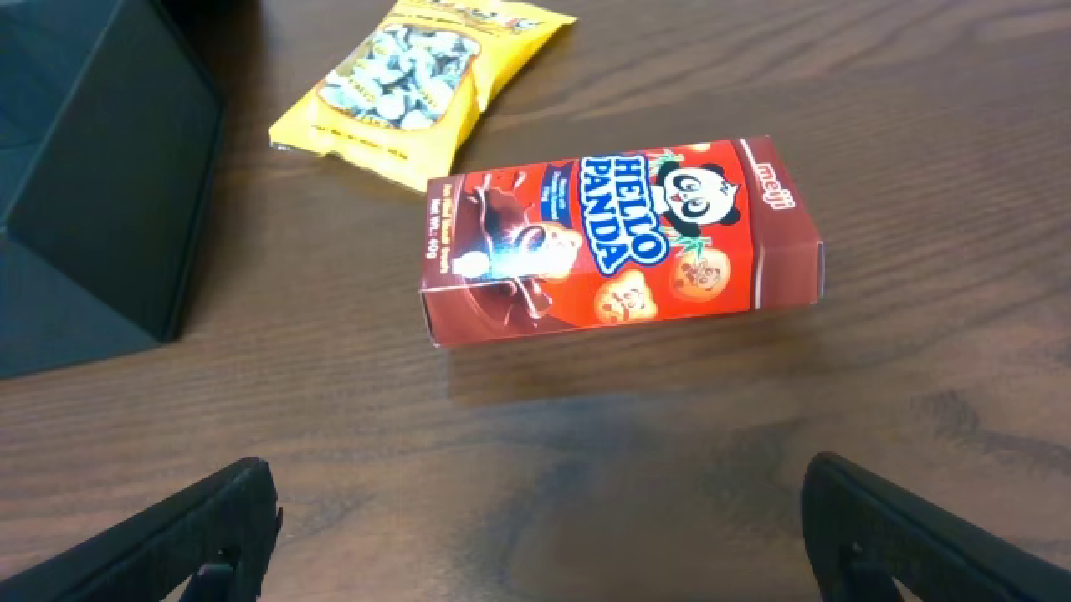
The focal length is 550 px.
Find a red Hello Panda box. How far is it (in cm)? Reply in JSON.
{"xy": [653, 234], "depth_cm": 19.1}
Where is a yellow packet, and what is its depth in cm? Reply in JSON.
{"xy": [389, 114], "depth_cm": 27.9}
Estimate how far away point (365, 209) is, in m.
0.274
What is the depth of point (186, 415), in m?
0.223
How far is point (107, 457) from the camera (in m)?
0.217
